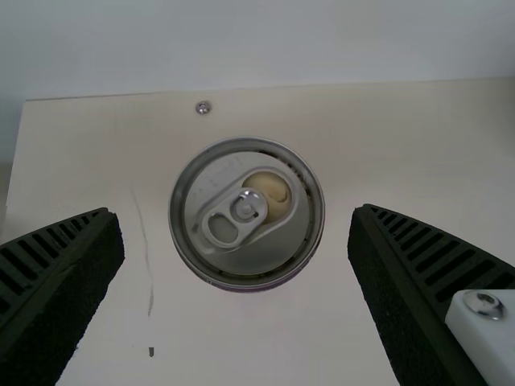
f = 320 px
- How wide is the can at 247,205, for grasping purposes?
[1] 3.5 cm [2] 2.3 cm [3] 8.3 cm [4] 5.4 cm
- [4] 5.4 cm
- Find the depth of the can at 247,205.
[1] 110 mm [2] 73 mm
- [1] 110 mm
